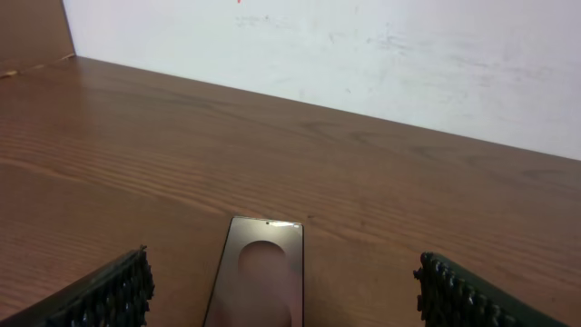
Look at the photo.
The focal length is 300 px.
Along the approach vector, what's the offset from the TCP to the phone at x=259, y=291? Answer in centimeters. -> around 11.0 centimeters
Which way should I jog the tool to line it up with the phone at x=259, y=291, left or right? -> left
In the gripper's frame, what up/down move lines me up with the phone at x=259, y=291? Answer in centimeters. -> 13.9 centimeters down
